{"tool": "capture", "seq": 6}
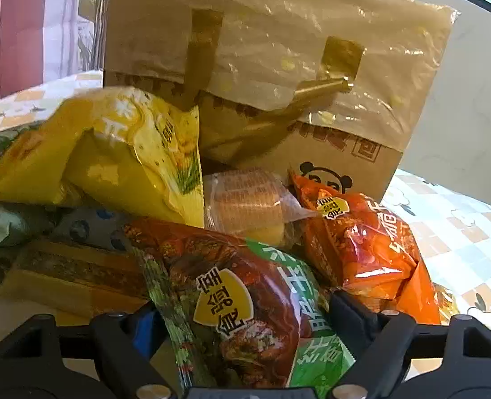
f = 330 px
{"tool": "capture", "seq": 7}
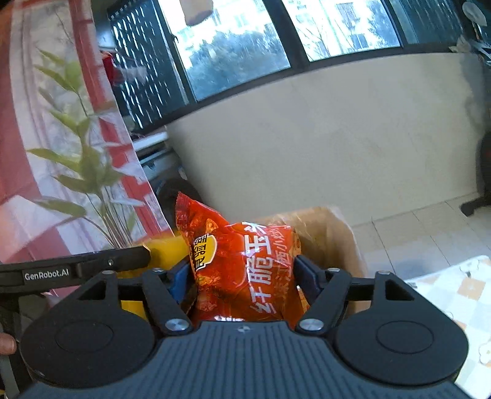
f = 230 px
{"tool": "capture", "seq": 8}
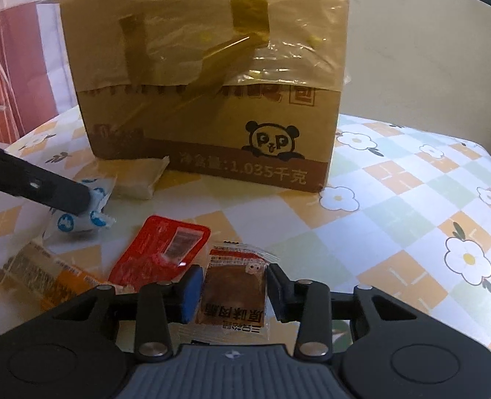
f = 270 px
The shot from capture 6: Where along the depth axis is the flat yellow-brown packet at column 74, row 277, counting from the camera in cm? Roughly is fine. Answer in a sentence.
The photo places the flat yellow-brown packet at column 74, row 277 at a depth of 18 centimetres.
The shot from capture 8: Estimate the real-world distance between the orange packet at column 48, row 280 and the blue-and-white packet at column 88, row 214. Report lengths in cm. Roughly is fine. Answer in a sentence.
A straight line from the orange packet at column 48, row 280 to the blue-and-white packet at column 88, row 214 would be 7 centimetres long.
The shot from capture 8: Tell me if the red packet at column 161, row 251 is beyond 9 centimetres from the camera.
yes
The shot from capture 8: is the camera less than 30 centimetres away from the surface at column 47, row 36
no
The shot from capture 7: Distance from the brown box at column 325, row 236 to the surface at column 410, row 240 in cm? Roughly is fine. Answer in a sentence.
Taking depth into account, the surface at column 410, row 240 and the brown box at column 325, row 236 are 117 centimetres apart.
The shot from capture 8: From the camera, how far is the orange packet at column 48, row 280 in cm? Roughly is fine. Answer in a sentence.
The camera sees the orange packet at column 48, row 280 at a depth of 14 centimetres.
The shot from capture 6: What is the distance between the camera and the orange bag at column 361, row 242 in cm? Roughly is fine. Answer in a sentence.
From where the picture was taken, the orange bag at column 361, row 242 is about 18 centimetres away.
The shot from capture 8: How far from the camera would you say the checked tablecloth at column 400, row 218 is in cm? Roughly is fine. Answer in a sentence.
The z-distance from the camera to the checked tablecloth at column 400, row 218 is 22 centimetres.
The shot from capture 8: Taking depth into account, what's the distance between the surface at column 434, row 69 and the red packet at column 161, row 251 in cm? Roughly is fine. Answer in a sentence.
The 3D distance between the surface at column 434, row 69 and the red packet at column 161, row 251 comes to 152 centimetres.
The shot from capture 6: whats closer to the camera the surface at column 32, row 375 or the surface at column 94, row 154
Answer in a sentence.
Of the surface at column 32, row 375 and the surface at column 94, row 154, the camera is closer to the surface at column 32, row 375.
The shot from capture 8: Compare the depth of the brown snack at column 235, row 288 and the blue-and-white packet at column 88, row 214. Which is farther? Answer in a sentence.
Comparing how far the brown snack at column 235, row 288 and the blue-and-white packet at column 88, row 214 are from the camera, the farther is the blue-and-white packet.
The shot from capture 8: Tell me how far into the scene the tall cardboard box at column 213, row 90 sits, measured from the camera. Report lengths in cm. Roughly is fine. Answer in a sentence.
The tall cardboard box at column 213, row 90 appears at a camera distance of 21 centimetres.
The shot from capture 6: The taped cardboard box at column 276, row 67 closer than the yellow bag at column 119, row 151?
no
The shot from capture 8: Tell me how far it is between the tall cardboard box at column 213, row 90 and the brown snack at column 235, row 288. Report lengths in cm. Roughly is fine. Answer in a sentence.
Going straight from the tall cardboard box at column 213, row 90 to the brown snack at column 235, row 288 covers 15 centimetres.
